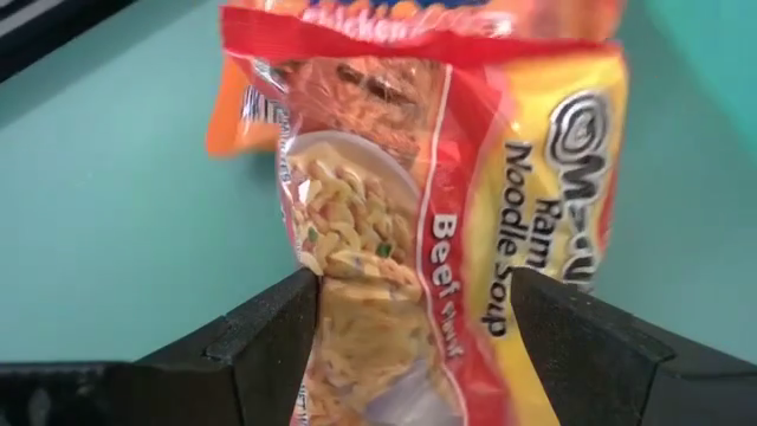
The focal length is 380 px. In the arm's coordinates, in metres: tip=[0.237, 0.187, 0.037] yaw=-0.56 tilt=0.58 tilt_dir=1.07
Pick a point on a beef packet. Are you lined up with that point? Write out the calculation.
Beef packet: pixel (438, 213)
Spot straight below the gripper: (416, 285)
Offset right in the image ≈ 0.007 m
Offset up in the image ≈ 0.021 m
Image right, in the arm's axes = (cos(yaw), sin(yaw)) = (cos(-0.56), sin(-0.56)) = (0.847, -0.531)
Image up, in the arm's axes = (-sin(yaw), cos(yaw)) = (0.531, 0.847)
Move = offset right × image right + offset up × image up = 0.007 × (0.847, -0.531) + 0.021 × (0.531, 0.847) = (0.017, 0.014) m
Goal = tip + move = (0.237, 0.187) + (0.017, 0.014) = (0.254, 0.201) m
Distance to move = √(0.017² + 0.014²) = 0.022 m
Lined up (within 0.02 m)? 0.022 ≥ 0.02, so no
